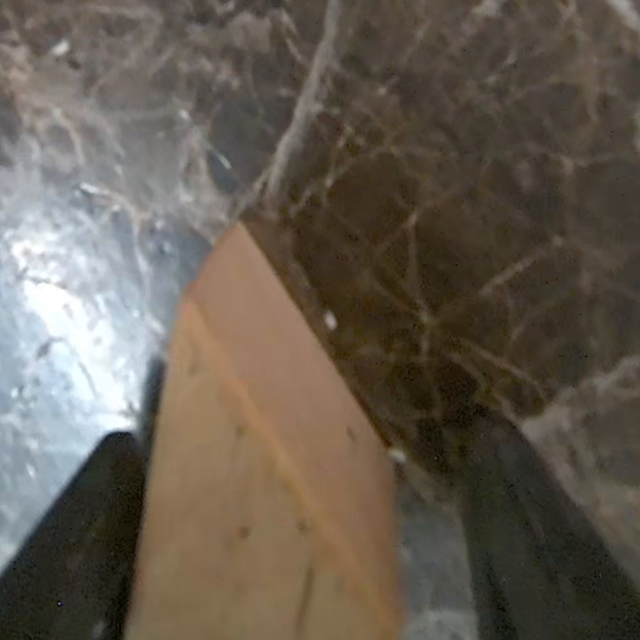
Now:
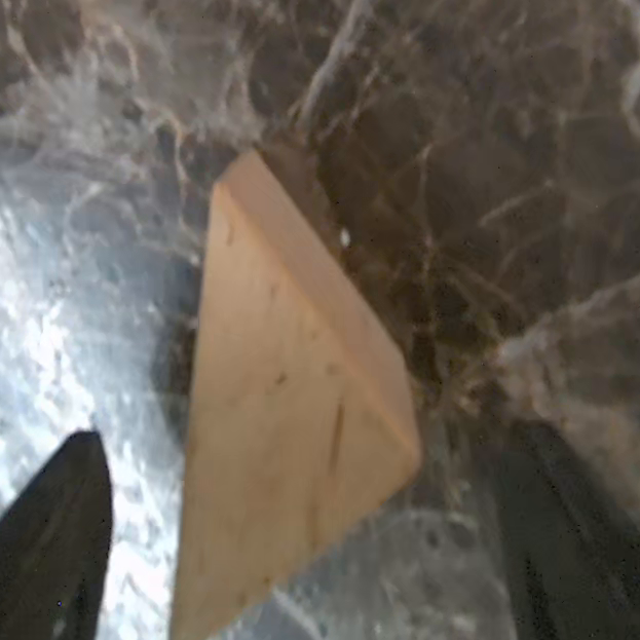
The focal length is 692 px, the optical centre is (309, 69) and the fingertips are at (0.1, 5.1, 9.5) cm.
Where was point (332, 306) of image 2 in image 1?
[303, 437]
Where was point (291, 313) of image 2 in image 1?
[256, 453]
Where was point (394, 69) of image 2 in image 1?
[370, 127]
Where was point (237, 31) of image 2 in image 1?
[189, 101]
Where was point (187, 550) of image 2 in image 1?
out of view
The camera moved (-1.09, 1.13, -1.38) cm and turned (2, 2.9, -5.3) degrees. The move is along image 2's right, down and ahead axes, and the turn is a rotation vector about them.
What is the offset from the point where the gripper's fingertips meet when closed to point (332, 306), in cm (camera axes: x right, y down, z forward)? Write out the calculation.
Match in image 1: (303, 437)
Lens distortion: small
Without the rotation = (303, 437) rotated by (-2, -2.9, 5.3) degrees = (232, 466)
Shift in y = 466 − 306 = 160 px
Pixels from centre = 466 − 69 = 397 px
Depth = (focal length × move down − pixels from centre × move ahead) ÷ shift = (692 × 1.13 − 397 × (-1.38)) ÷ 160 = (781.96 − (-547.86)) ÷ 160 = 1329.82 ÷ 160 = 8.3 cm
Right of the camera = (x − centre x) × depth ÷ focal length = (332 − 309) × 8.3 ÷ 692 = 0.3 cm
Down from the camera = (y − centre y) × depth ÷ focal length = (306 − 69) × 8.3 ÷ 692 = 2.8 cm
From the fingertips = (right, down, depth) − fingertips = (0.3, 2.8, 8.3) − (0.1, 5.1, 9.5) = (0.2, -2.3, -1.2) cm
Between the fingers? no
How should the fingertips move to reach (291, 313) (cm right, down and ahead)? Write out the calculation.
Match in image 1: (256, 453)
Lens distortion: small
Without the rotation = (256, 453) rotated by (-2, -2.9, 5.3) degrees = (182, 479)
Shift in y = 479 − 313 = 166 px
Pixels from centre = 479 − 69 = 410 px
Depth = (focal length × move down − pixels from centre × move ahead) ÷ shift = (692 × 1.13 − 410 × (-1.38)) ÷ 166 = (781.96 − (-565.8)) ÷ 166 = 1347.76 ÷ 166 = 8.1 cm
Right of the camera ≈ -0.2 cm
Down from the camera ≈ 2.7 cm
From the fingertips = (right, down, depth) − fingertips = (-0.2, 2.7, 8.1) − (0.1, 5.1, 9.5) = (-0.3, -2.4, -1.4) cm
Between the fingers? no
